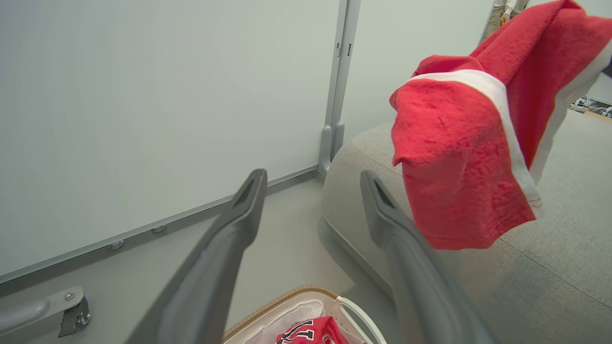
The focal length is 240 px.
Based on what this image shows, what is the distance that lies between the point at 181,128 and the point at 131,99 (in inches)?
4.39

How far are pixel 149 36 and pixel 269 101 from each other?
0.974 ft

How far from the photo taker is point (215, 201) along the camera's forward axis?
2.259 feet

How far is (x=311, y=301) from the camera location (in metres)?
0.417

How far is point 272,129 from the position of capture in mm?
688

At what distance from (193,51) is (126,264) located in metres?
0.544

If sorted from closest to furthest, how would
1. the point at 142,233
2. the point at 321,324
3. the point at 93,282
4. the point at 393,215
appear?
the point at 393,215 < the point at 321,324 < the point at 93,282 < the point at 142,233

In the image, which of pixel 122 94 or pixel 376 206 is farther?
pixel 122 94

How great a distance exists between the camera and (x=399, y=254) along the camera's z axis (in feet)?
0.227

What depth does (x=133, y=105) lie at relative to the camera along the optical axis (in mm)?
450

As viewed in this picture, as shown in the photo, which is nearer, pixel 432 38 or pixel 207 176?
pixel 207 176

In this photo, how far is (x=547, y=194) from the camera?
1.167 feet

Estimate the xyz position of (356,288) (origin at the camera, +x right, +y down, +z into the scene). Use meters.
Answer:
(0.125, 0.307, 0.568)

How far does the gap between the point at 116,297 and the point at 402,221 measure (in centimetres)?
68.5

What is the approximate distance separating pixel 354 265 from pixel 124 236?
59.2 cm

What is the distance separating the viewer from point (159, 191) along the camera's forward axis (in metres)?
0.568

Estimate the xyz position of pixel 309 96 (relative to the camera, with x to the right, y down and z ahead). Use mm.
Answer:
(10, -206, 711)

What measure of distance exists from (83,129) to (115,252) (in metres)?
0.357

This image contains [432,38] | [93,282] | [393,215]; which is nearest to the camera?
[393,215]

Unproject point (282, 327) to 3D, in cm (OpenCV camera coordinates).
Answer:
(-4.0, 29.0, 40.3)

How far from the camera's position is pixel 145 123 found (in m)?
0.478

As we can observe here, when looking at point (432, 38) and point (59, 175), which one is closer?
point (59, 175)

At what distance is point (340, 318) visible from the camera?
1.313ft
